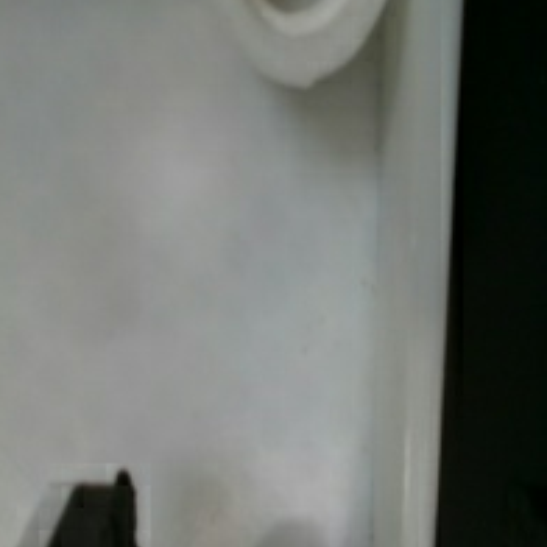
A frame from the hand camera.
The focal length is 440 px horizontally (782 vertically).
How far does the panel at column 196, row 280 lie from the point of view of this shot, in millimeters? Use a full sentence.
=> Looking through the camera, the panel at column 196, row 280 is about 109 mm away.
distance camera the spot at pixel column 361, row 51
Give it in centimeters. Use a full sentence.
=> Seen from the camera, the spot at pixel column 361, row 51 lies at a depth of 9.7 cm.
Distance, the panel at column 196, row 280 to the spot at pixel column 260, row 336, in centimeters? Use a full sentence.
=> The actual distance between the panel at column 196, row 280 and the spot at pixel column 260, row 336 is close to 1.8 cm.
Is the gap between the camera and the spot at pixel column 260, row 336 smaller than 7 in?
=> yes
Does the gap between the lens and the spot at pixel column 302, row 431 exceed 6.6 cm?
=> yes
